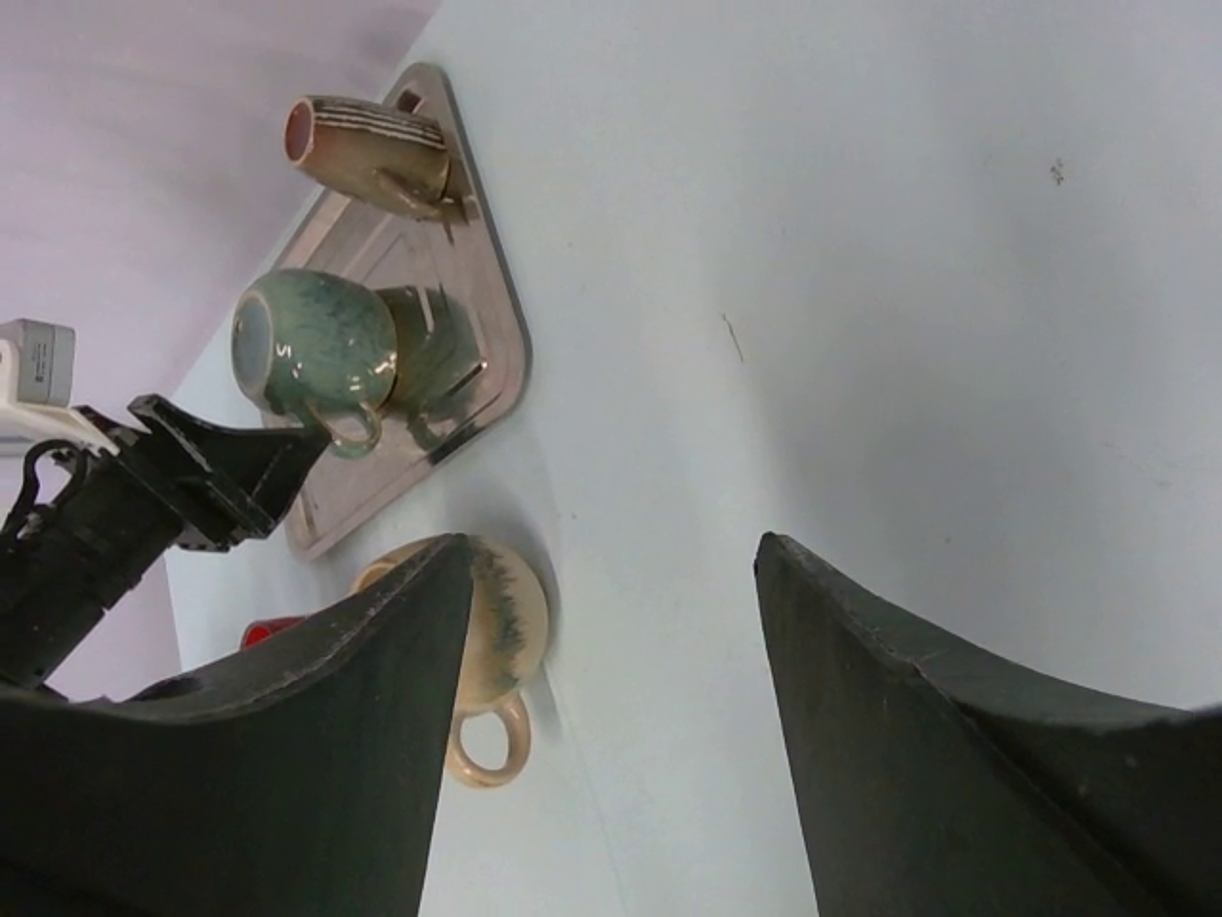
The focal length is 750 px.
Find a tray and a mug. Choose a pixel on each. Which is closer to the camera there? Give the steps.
Tray: pixel (443, 268), depth ≈ 49.6 cm
Mug: pixel (506, 629), depth ≈ 39.2 cm
Depths: 39.2 < 49.6
Closer: mug
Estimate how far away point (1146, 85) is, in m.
0.235
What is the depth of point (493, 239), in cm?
45.5
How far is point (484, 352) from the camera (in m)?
0.468
